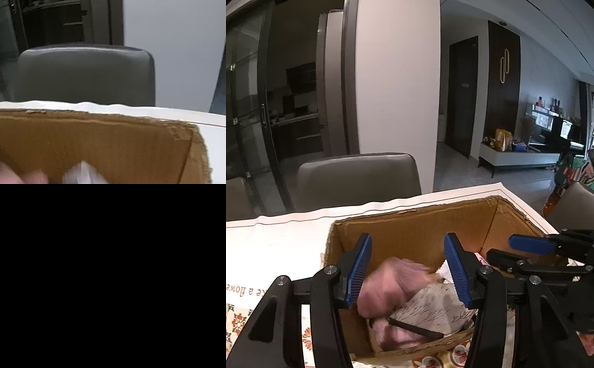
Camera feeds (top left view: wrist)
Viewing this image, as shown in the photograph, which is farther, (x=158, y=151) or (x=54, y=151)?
(x=54, y=151)

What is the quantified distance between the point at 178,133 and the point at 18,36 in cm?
149.1

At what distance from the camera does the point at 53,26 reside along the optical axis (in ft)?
10.52

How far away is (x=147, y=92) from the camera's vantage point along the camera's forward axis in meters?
0.44

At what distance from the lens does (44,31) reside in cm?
327.0

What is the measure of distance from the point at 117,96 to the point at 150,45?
2.648 ft

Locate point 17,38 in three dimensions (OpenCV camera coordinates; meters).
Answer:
(-0.677, -0.438, 1.381)

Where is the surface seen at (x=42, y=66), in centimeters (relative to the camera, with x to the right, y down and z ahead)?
(-17.3, -7.1, 50.1)

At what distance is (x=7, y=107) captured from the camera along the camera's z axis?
0.47 m

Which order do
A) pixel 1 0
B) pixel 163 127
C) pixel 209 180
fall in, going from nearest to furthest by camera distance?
pixel 209 180 < pixel 163 127 < pixel 1 0

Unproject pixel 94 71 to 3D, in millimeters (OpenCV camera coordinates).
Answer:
(-42, -48, 473)

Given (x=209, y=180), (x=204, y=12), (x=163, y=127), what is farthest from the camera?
(x=204, y=12)

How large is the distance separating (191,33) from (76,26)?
2.38 metres

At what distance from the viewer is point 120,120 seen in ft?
0.54

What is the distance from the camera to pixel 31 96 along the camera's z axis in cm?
51.3

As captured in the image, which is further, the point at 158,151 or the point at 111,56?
the point at 111,56

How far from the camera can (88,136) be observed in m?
0.18

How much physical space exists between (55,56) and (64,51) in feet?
0.08

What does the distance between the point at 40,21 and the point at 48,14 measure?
0.18m

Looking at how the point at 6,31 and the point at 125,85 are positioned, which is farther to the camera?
the point at 6,31

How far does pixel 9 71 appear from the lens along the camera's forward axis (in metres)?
1.59

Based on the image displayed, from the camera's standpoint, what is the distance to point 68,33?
126.59 inches

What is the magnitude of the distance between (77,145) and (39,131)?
0.131ft
